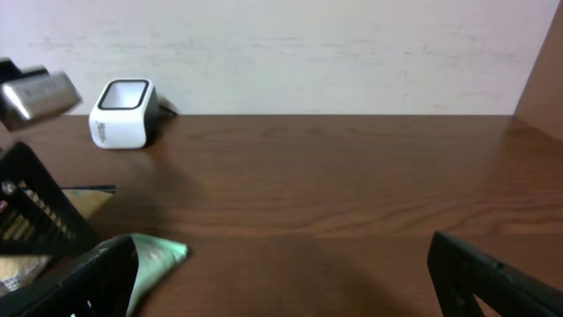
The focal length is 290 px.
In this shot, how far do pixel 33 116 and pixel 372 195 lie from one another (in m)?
0.343

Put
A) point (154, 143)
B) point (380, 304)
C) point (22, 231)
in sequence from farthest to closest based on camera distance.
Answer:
point (154, 143) → point (380, 304) → point (22, 231)

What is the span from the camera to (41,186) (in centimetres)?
16.9

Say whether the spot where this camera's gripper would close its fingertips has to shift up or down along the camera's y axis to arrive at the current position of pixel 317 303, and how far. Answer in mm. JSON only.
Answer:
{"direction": "down", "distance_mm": 90}

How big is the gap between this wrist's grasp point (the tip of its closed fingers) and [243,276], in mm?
190

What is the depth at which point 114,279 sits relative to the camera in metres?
0.082

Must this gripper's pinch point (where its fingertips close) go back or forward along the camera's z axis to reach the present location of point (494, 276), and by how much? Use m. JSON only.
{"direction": "back", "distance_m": 0.030}

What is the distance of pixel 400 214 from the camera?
0.336 m

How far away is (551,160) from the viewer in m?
0.445

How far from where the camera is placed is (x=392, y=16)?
20.03 inches

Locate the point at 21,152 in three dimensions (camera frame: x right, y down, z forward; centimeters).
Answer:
(-15.0, -0.3, 16.5)

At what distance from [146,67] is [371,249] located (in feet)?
1.657

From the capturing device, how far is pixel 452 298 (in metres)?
0.081

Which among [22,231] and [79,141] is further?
[79,141]

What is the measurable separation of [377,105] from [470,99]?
0.193 metres

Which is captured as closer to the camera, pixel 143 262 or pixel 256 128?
pixel 143 262

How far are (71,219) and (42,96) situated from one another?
0.085m

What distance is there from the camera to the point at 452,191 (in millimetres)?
375

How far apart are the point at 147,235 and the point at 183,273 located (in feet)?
0.235

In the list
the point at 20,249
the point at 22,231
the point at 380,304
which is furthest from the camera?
the point at 380,304

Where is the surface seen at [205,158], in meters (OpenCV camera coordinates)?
(-0.115, 0.001, 0.447)

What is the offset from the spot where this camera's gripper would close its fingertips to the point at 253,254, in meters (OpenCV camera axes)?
(-0.025, 0.063, 0.194)

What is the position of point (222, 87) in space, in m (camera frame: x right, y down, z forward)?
(-0.112, -0.138, 0.564)

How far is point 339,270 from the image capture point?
0.890 ft

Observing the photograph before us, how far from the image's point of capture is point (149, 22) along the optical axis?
0.504m

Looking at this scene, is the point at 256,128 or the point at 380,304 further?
the point at 256,128

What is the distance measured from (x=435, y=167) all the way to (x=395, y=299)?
9.74 inches
